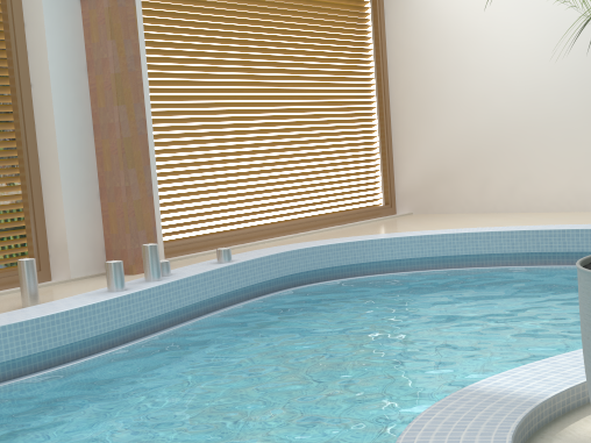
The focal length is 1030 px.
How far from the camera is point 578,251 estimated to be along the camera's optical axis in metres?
8.79

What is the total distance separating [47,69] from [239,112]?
9.40 feet

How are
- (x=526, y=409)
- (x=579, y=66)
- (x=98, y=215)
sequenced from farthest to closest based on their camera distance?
(x=579, y=66) > (x=98, y=215) > (x=526, y=409)

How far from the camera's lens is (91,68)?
839cm

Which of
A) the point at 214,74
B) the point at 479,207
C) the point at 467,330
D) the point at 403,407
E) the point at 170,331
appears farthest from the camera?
the point at 479,207

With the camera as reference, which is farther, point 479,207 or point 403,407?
point 479,207

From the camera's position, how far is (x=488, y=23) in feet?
38.3

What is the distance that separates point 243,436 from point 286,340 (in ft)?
6.87

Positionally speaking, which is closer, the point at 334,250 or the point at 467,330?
the point at 467,330

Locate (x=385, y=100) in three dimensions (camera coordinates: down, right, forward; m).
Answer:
(-1.45, 1.09, 12.47)

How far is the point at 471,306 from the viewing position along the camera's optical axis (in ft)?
23.7

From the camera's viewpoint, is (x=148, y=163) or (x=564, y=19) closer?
(x=148, y=163)

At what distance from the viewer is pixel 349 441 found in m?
4.25

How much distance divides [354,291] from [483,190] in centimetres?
405

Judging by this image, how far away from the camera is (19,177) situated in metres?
8.43

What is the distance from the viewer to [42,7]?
809 centimetres

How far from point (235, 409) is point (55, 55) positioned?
165 inches

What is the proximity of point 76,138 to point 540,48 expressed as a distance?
18.0 feet

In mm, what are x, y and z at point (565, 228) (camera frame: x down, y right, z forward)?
(57, 2357, 8839)

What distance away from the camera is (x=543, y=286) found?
7.88m

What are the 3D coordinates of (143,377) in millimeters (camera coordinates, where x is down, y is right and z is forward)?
(866, -837, 5782)

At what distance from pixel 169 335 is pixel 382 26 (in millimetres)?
6512

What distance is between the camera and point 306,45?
1160cm
